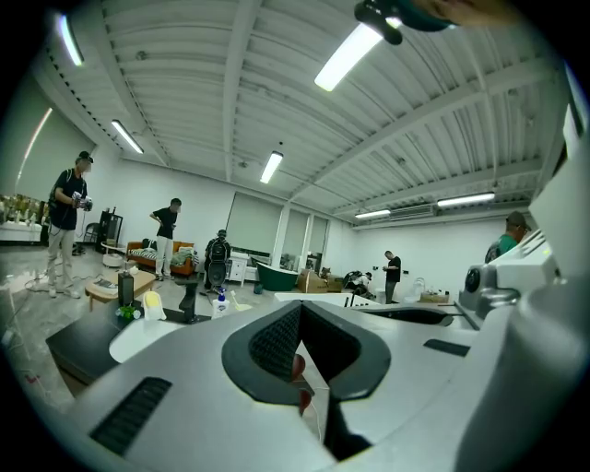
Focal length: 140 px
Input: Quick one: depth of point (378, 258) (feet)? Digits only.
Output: 14.2
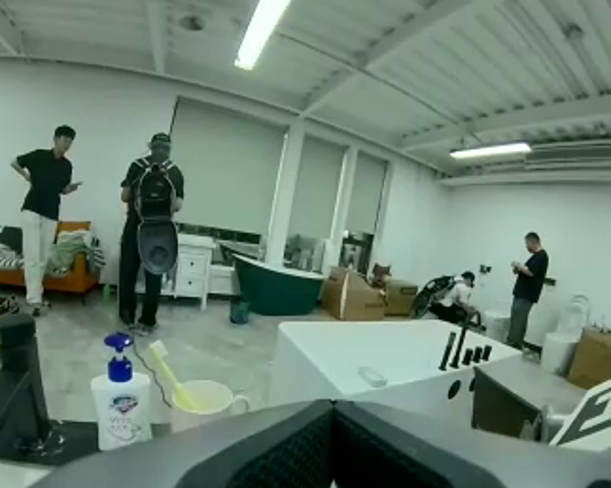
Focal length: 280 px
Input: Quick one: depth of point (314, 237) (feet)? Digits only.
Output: 14.0
